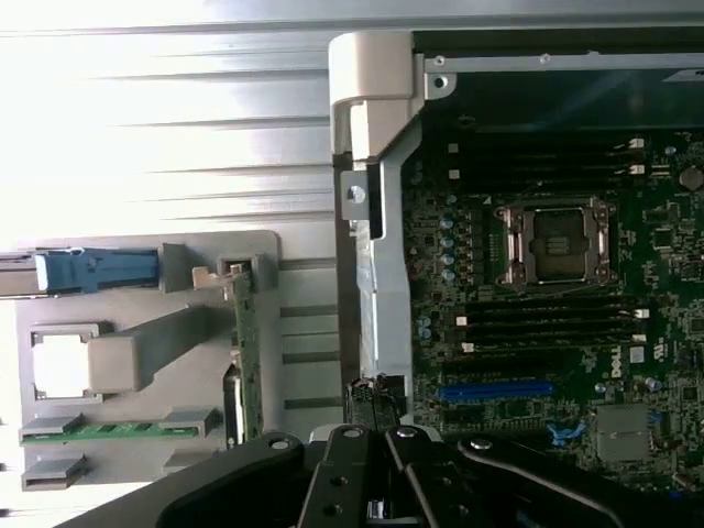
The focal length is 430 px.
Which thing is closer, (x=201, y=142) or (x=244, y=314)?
(x=244, y=314)

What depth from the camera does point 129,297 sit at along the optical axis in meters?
0.357

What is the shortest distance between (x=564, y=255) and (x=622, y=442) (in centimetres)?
16.4

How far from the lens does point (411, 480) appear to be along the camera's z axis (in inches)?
3.37

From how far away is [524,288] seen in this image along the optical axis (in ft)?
1.152

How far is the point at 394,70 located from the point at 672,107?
0.762 ft

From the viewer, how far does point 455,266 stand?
0.350m

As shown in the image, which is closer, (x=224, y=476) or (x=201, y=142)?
(x=224, y=476)

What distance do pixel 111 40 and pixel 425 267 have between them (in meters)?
0.321

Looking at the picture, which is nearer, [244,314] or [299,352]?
[244,314]

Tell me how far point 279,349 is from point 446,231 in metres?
0.169

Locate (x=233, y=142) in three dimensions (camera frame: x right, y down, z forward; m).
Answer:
(-0.098, -0.106, 0.362)

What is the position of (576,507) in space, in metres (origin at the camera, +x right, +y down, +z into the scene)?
(0.043, 0.046, 0.082)

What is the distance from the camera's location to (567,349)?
0.357 m

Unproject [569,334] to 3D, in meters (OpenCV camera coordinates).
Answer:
(0.180, 0.054, 0.354)

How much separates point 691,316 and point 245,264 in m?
0.369

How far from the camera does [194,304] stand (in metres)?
0.360

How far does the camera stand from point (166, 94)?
35.8cm

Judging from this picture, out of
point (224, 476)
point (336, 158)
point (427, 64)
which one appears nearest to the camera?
point (224, 476)

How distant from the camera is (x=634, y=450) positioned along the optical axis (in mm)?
357

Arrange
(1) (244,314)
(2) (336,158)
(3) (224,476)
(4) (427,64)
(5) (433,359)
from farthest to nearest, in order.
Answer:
(5) (433,359), (2) (336,158), (1) (244,314), (4) (427,64), (3) (224,476)

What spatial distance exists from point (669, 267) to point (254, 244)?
1.138 feet

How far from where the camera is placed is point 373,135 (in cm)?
20.0
